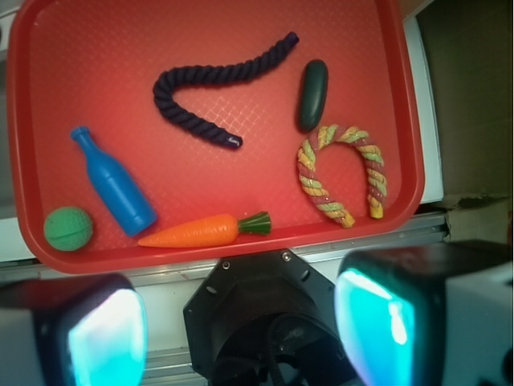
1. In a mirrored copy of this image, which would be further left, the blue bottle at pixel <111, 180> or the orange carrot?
The orange carrot
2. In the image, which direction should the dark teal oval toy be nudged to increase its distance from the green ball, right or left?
Right
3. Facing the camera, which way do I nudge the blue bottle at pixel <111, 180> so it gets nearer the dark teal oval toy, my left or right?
Left
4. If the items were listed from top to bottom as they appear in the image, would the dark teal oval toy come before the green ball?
Yes
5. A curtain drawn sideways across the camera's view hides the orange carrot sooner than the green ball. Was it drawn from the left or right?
Right
